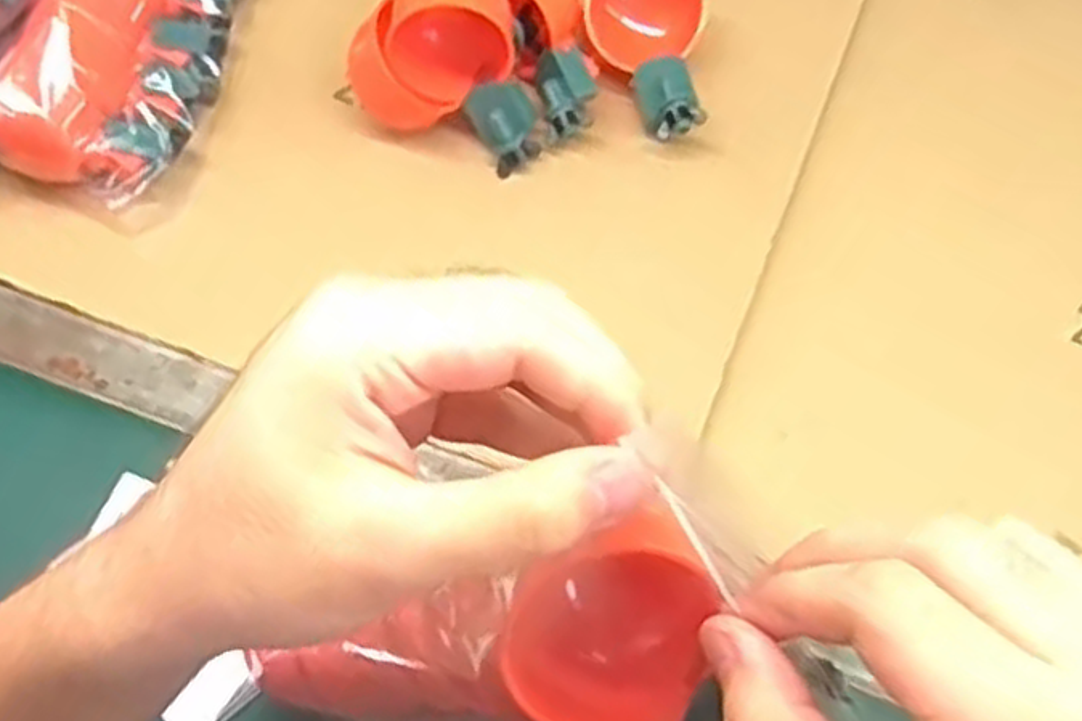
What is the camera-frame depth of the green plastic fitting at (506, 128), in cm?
57.9
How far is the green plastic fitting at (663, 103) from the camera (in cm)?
57.9
